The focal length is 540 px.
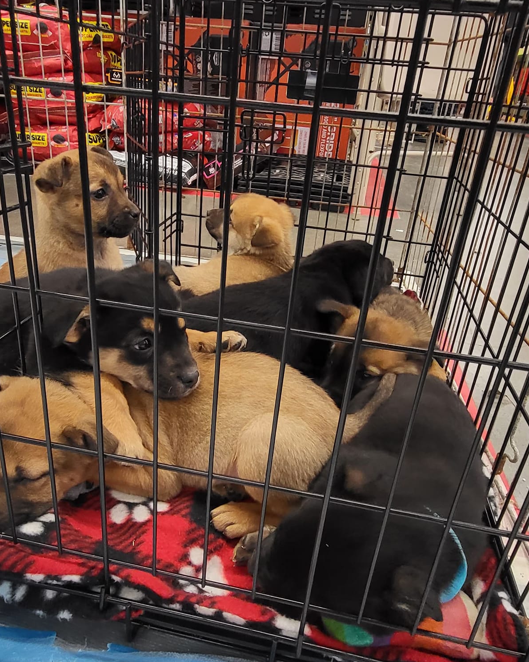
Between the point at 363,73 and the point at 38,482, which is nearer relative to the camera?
the point at 38,482

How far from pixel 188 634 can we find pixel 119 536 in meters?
0.34

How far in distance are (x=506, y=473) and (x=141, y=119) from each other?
2556mm

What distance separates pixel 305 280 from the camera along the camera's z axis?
7.86 feet

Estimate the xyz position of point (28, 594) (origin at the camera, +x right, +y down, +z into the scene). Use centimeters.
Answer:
(-63, 70, 144)

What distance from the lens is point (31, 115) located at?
5.78 m

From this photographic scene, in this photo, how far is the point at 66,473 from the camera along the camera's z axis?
155cm

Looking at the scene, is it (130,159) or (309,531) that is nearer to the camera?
(309,531)

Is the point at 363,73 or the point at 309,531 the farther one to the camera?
the point at 363,73

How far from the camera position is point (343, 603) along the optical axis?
129cm

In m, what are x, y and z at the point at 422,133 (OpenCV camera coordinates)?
(1.08, -1.35, 3.64)

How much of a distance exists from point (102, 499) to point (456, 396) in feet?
4.21

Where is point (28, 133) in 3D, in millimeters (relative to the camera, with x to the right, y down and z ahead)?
(-723, -605, 1619)

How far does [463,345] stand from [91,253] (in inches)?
89.8

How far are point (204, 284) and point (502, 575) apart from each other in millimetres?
1769

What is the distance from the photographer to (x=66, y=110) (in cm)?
416

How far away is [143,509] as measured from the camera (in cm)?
170

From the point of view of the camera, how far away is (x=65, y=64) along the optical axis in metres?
5.15

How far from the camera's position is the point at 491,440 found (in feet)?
8.05

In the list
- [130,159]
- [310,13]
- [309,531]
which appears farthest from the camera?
[310,13]

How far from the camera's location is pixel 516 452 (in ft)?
7.30

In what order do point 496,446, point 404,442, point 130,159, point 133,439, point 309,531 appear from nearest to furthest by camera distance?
point 404,442 → point 309,531 → point 133,439 → point 496,446 → point 130,159

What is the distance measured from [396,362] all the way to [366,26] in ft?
10.2
